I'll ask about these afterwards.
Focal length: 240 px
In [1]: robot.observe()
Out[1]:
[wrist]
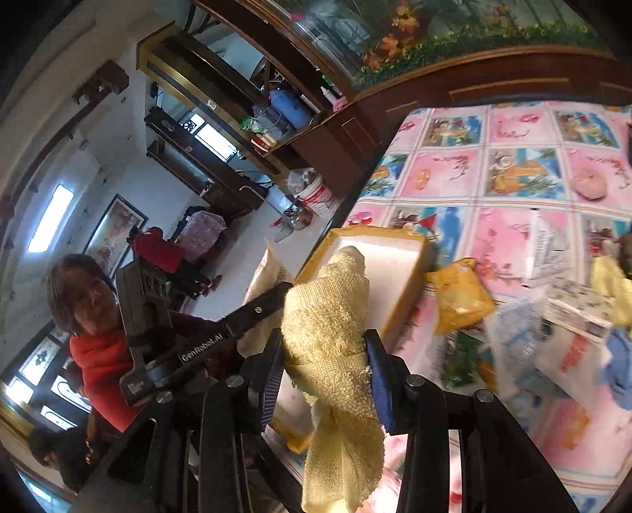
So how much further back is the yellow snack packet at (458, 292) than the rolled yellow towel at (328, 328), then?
9.7 cm.
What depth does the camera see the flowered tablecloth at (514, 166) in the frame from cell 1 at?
25.9 cm.
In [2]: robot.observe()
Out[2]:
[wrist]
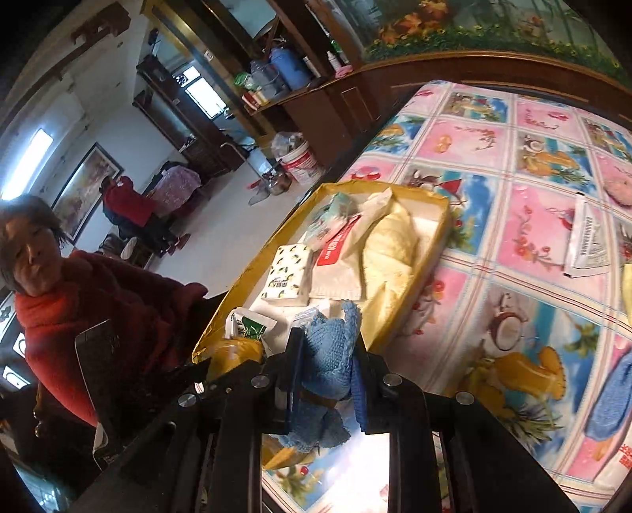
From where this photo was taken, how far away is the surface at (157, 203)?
275.8 cm.
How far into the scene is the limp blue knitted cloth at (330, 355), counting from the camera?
10.3 cm.
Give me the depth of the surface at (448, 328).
18.3 cm.
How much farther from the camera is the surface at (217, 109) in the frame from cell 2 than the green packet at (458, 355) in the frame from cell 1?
339.9 cm.
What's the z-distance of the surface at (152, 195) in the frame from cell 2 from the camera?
268.6 cm.
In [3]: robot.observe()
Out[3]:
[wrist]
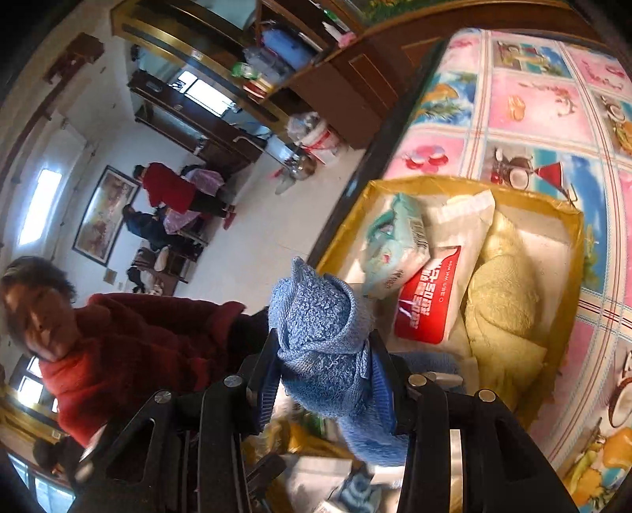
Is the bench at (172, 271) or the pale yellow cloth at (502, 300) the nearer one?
The pale yellow cloth.
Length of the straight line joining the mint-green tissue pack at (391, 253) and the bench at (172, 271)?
412.6 cm.
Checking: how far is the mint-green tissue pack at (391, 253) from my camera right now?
14.8 cm.
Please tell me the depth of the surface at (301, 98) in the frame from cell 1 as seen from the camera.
138.0 cm.
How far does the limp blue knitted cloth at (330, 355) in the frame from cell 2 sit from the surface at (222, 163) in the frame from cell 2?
390.7 cm.
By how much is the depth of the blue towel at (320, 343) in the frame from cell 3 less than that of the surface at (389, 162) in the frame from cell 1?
36.2 cm.
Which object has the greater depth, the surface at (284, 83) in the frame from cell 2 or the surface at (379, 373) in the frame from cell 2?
The surface at (284, 83) in the frame from cell 2.
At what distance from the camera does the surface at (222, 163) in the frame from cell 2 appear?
326.2 cm.
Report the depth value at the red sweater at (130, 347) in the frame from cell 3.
35.8 cm.
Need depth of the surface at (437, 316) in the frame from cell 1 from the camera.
24.9 cm.
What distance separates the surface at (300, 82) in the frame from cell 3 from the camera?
113.8 cm.
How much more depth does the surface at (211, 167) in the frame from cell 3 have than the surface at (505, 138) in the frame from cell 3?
354.8 cm.
